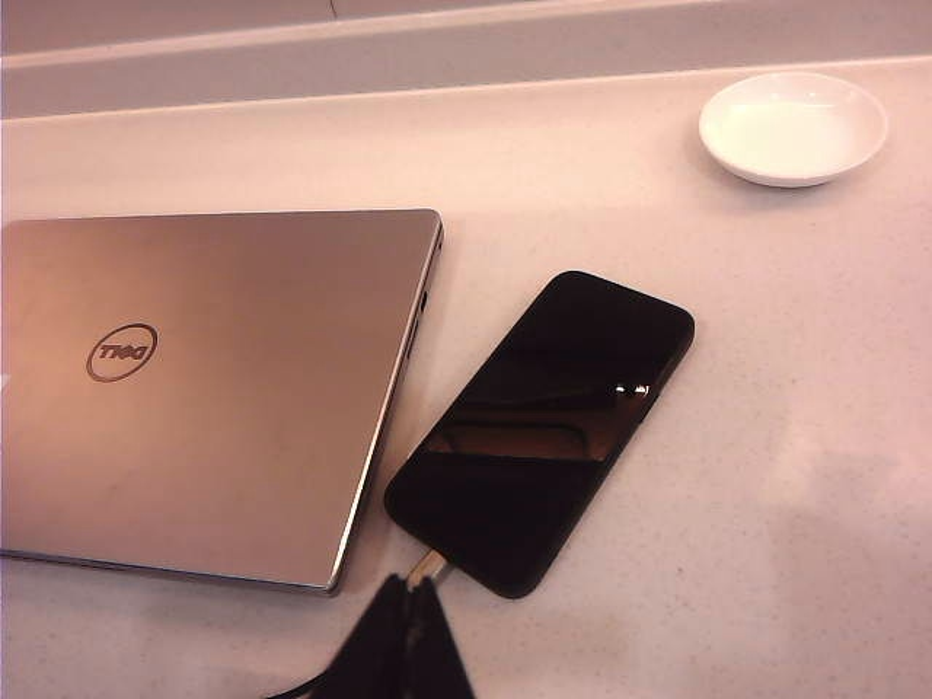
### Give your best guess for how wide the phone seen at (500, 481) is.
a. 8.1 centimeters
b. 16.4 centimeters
a

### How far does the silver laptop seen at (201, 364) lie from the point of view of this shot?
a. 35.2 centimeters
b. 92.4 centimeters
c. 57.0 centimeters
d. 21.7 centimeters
a

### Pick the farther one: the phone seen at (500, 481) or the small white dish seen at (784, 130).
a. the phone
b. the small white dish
b

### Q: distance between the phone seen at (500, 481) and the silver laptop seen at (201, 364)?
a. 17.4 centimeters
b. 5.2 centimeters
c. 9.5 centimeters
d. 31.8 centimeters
a

